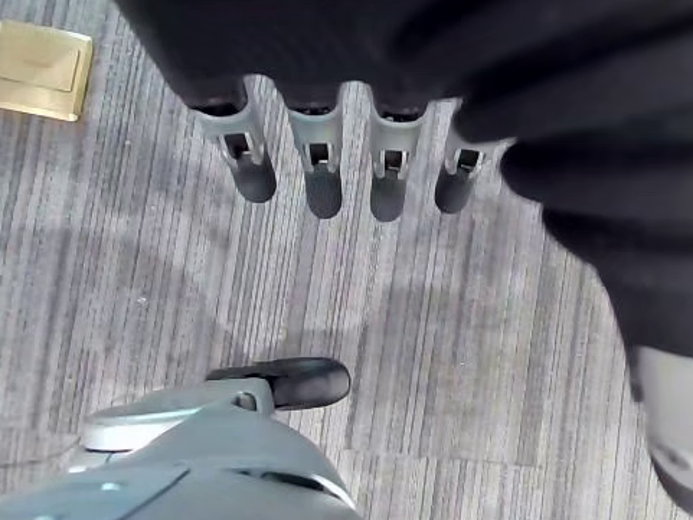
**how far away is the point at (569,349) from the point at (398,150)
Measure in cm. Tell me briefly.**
roughly 56.8 centimetres

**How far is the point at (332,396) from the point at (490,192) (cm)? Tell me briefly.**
Just about 35.1 centimetres.

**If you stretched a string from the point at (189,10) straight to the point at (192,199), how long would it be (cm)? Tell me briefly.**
Best guess: 55.0 centimetres.

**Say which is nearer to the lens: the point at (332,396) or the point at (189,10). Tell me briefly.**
It's the point at (189,10).

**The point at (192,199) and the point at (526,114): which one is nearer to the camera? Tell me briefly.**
The point at (526,114) is closer to the camera.

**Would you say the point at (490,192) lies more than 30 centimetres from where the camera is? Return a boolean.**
True

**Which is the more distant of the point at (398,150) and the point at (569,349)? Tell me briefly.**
The point at (569,349) is the farther one.

